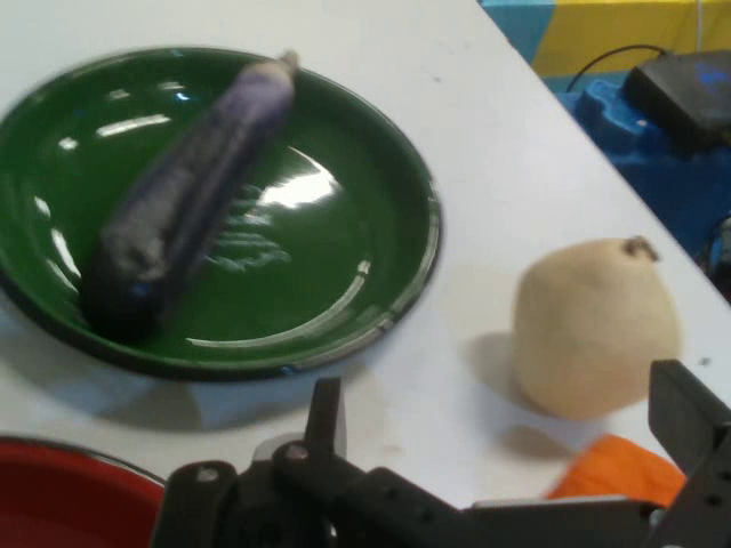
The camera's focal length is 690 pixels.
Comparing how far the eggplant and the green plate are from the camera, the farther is the green plate.
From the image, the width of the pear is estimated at 7.1 cm.
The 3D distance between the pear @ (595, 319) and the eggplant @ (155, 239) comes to 19.0 cm.
